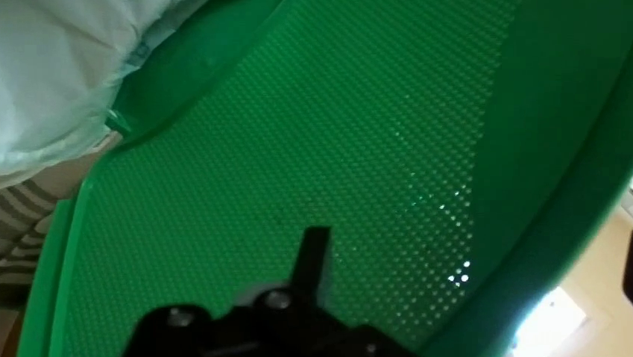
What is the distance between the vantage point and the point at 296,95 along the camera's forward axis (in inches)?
10.29

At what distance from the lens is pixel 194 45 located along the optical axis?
0.287 metres

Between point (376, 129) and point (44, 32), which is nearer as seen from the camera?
point (376, 129)

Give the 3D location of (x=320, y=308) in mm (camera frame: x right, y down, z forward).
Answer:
(1, 27, 113)

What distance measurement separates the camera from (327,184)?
0.751ft

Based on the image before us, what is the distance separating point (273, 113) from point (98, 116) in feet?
0.273

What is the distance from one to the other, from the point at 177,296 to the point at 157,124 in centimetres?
9.8

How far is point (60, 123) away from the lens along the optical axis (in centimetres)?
26.4

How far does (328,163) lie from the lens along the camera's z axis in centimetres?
23.4

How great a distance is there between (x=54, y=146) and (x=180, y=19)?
3.27 inches

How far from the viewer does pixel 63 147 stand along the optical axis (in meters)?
0.271

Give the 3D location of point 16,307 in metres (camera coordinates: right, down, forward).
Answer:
(-0.234, 0.101, 0.456)

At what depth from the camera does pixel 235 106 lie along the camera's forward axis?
0.278 metres

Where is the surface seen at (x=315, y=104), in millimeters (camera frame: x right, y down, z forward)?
(0, -34, 252)

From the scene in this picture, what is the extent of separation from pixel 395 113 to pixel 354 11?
67mm

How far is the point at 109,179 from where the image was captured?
0.295 meters

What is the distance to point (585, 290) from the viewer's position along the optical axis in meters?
4.183

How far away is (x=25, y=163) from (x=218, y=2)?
0.386 ft

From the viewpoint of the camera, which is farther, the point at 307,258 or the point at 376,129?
the point at 376,129

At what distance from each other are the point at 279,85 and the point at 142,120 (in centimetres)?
7.7

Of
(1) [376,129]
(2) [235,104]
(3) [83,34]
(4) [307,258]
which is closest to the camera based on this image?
(4) [307,258]

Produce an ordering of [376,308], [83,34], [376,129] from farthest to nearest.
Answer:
1. [83,34]
2. [376,129]
3. [376,308]

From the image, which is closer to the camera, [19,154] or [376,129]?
[376,129]
